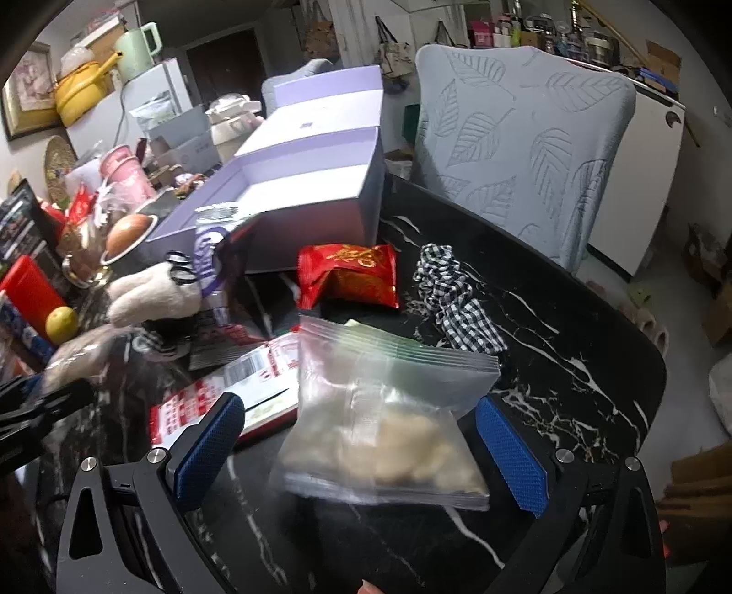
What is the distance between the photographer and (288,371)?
15.3cm

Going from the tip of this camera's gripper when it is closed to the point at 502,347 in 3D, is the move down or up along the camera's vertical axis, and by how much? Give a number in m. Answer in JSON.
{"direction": "up", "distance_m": 0.018}

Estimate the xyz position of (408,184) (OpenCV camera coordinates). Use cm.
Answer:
(5.6, -14.8, 30.2)

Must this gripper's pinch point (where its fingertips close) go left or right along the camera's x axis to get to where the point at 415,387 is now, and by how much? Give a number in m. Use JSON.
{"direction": "right", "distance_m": 0.020}

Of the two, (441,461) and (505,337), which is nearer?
(441,461)

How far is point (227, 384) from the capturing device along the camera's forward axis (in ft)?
0.504

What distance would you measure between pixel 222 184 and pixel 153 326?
27.1 cm

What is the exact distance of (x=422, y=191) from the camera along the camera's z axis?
28.6cm

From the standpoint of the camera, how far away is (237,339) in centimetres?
17.0

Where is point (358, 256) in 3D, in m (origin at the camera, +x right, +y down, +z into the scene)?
(-0.001, -0.035, 0.177)

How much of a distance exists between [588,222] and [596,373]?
0.328m

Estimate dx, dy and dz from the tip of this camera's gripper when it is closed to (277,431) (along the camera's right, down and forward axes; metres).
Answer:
(-0.047, 0.029, 0.011)

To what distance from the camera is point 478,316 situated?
0.463 feet

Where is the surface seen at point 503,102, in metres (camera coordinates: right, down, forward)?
(0.251, -0.366, 0.343)

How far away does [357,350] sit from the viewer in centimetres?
11.1

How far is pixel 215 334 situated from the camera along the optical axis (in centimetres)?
16.5

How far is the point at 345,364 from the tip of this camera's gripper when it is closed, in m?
0.028

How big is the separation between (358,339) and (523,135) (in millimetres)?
464

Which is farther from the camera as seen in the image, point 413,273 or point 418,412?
point 413,273

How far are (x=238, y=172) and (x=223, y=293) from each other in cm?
29.8

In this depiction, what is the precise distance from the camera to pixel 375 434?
0.321 ft

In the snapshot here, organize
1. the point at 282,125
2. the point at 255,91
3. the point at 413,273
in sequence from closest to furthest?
1. the point at 413,273
2. the point at 282,125
3. the point at 255,91

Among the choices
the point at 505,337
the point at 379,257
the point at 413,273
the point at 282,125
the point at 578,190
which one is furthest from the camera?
the point at 282,125

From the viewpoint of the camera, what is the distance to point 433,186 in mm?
519

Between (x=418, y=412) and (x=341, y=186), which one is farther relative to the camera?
(x=341, y=186)

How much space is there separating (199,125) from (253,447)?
832 millimetres

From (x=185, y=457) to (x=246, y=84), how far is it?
162.21 inches
